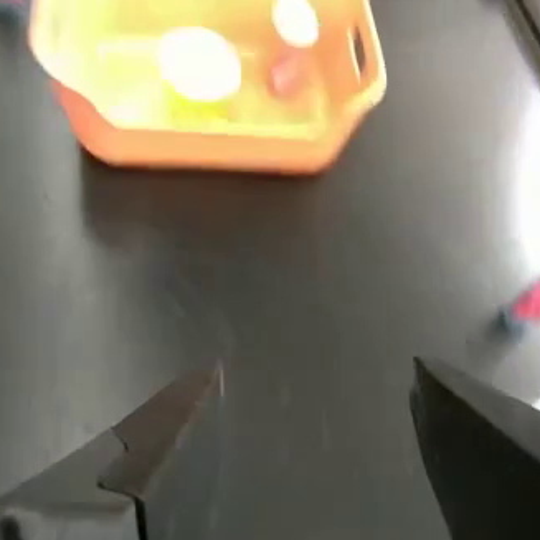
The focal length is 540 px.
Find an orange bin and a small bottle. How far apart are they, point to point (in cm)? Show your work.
Orange bin: pixel (274, 134), depth ≈ 33.2 cm
Small bottle: pixel (298, 25), depth ≈ 35.6 cm
Difference across the image ≈ 8.2 cm
Depth difference = 35.6 − 33.2 = 2.4 cm
Straight-line distance = √(difference across the image² + depth difference²) = √(8.2² + 2.4²) = 8.5 cm
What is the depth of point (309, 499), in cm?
28.1
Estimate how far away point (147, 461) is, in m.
0.066
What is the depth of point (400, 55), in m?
0.461
